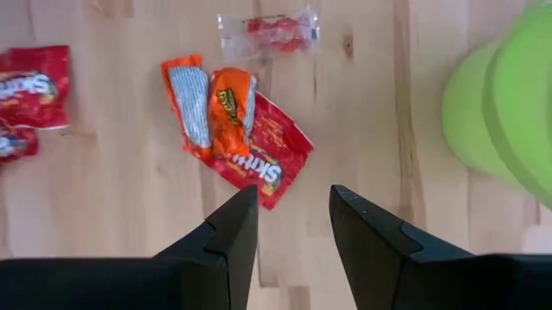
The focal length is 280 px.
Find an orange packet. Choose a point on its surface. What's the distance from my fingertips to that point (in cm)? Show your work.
Where the fingertips would meet: at (301, 201), depth: about 10.9 cm
Orange packet: at (233, 82), depth: about 21.2 cm
Forward = object depth - fingertip depth = 21.2 - 10.9 = 10.3 cm
Right of the fingertips: about -4.2 cm
Down from the fingertips: about -7.2 cm
Total distance = sqrt(forward^2 + right^2 + down^2) = sqrt(10.3^2 + (-4.2)^2 + (-7.2)^2) = 13.3 cm
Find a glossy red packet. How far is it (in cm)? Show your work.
Location: (267, 169)
Edge pixels: (236, 186), (289, 118)
Apparent size = sqrt((289 - 236)^2 + (186 - 118)^2) = 86 px
True size: about 7.0 cm
Depth = focal length * true size / apparent size = 280 * 7.0 / 86 = 22.8 cm
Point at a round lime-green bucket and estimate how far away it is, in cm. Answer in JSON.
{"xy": [497, 99], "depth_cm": 14.0}
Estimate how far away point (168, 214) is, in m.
0.24
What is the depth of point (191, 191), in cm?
23.8
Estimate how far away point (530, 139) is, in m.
0.12
